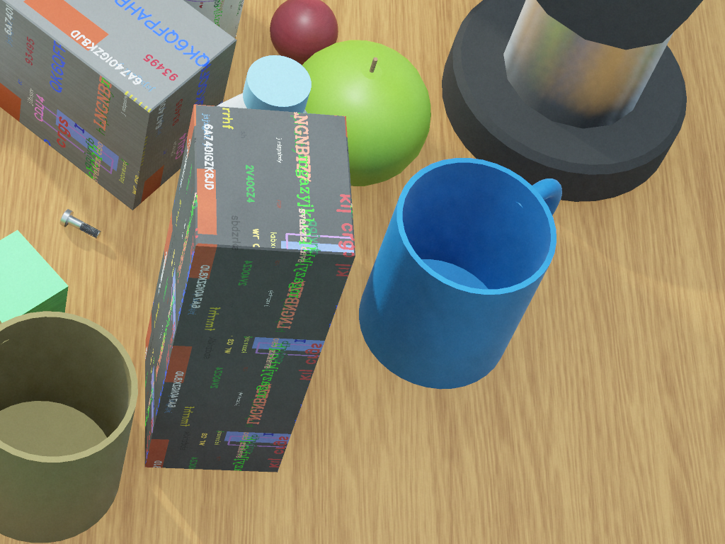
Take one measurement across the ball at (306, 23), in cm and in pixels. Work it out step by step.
Real span ≈ 3.9 cm
Opposite edges: (273, 45), (330, 9)
Span in pixels = √((330 - 273)² + (45 - 9)²) = 67 px
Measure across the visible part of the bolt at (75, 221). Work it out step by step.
Real span ≈ 2.3 cm
Opposite edges: (62, 215), (100, 234)
Span in pixels = √((100 - 62)² + (234 - 215)²) = 42 px
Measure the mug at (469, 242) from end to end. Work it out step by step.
Real span ≈ 12.5 cm
Opposite edges: (416, 384), (499, 165)
Span in pixels = √((499 - 416)² + (384 - 165)²) = 234 px
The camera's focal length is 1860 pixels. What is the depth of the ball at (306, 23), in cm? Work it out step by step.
Distance = focal length × real span / span in pixels = 1860 × 3.9 / 67 = 108.3 cm
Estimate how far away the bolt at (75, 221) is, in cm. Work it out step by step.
Distance = focal length × real span / span in pixels = 1860 × 2.3 / 42 = 101.9 cm
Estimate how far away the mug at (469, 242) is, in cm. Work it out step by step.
Distance = focal length × real span / span in pixels = 1860 × 12.5 / 234 = 99.4 cm
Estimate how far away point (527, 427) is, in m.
0.989
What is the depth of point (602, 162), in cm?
105.3
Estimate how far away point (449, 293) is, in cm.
91.7
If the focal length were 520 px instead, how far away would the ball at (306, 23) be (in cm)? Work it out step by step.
Distance = focal length × real span / span in pixels = 520 × 3.9 / 67 = 30.3 cm
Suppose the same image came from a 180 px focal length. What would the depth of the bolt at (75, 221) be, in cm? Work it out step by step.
Distance = focal length × real span / span in pixels = 180 × 2.3 / 42 = 9.9 cm
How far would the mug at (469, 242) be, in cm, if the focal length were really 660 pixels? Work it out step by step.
Distance = focal length × real span / span in pixels = 660 × 12.5 / 234 = 35.3 cm
